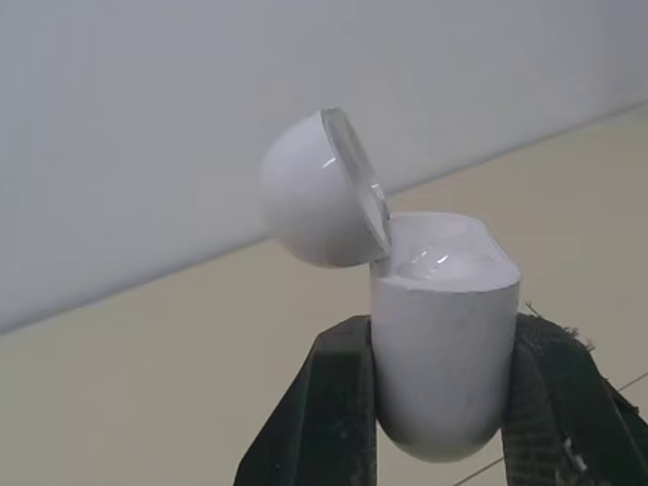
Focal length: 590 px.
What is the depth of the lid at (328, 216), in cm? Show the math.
Actual size ~ 2.0 cm
Opposite edges: (292, 125), (348, 266)
Size in the image = sqrt((348 - 292)**2 + (266 - 125)**2) = 152 px
Depth = focal length * actual size / size in the image = 590 * 2.0 / 152 = 7.8 cm
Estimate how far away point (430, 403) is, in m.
0.079
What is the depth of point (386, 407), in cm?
8.2
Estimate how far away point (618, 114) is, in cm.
82.9
